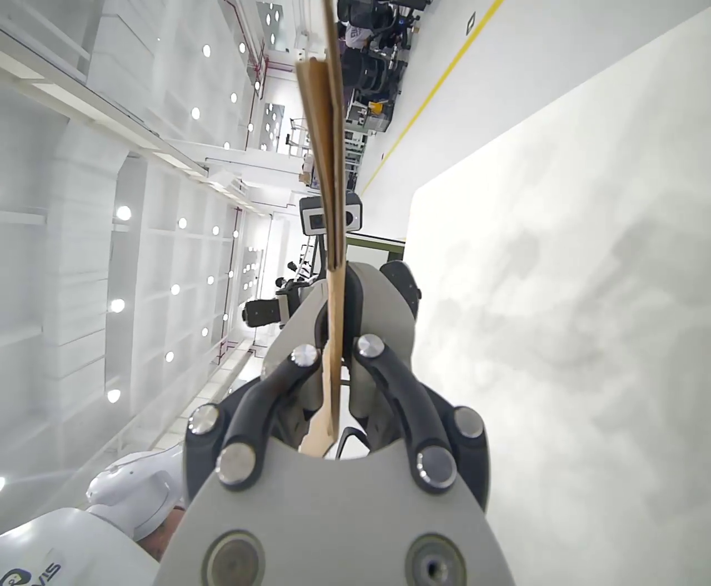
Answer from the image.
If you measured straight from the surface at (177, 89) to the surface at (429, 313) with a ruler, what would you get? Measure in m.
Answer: Around 5.336 m
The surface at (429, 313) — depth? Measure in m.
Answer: Around 0.524 m
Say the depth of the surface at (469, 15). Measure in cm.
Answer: Around 179.5 cm
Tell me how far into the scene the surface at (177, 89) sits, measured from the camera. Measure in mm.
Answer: Around 3923 mm
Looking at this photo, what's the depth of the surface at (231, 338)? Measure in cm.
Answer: Around 718.0 cm
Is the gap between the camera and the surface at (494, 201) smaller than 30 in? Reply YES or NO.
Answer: YES
